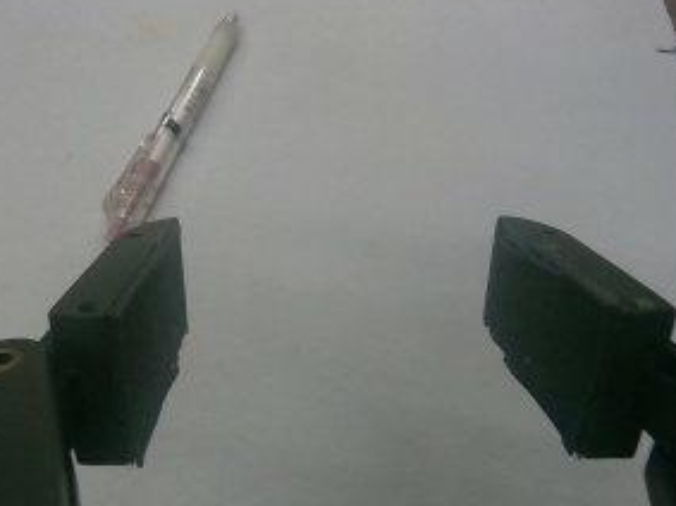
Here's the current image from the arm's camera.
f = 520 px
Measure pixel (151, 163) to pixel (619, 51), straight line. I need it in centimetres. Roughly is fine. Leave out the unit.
21
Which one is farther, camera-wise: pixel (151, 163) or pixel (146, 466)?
pixel (151, 163)
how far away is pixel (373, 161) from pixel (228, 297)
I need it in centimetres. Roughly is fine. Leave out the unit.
8
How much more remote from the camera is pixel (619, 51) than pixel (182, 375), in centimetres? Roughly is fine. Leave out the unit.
10
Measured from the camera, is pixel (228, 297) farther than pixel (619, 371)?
yes
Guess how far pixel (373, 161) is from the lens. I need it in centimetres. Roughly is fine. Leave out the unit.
20
